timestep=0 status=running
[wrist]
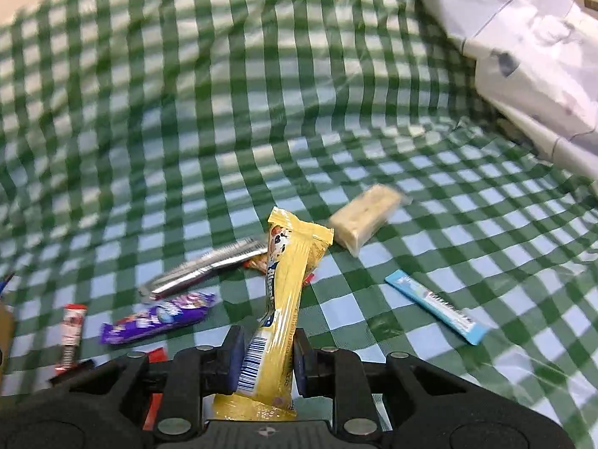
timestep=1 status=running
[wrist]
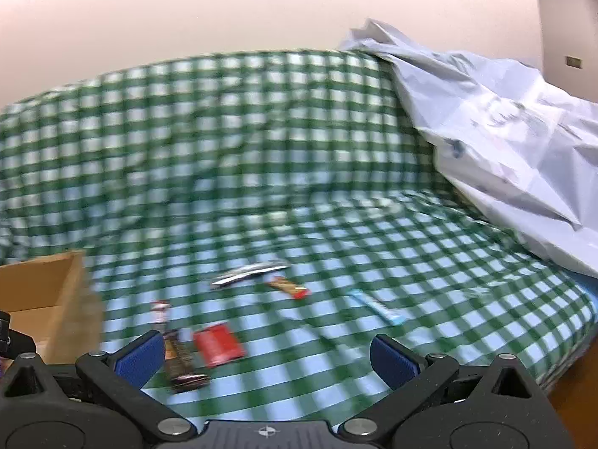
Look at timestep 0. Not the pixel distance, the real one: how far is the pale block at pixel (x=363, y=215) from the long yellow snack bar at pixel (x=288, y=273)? About 21 cm, straight-line.
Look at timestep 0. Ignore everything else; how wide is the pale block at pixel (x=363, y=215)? Approximately 4 cm.
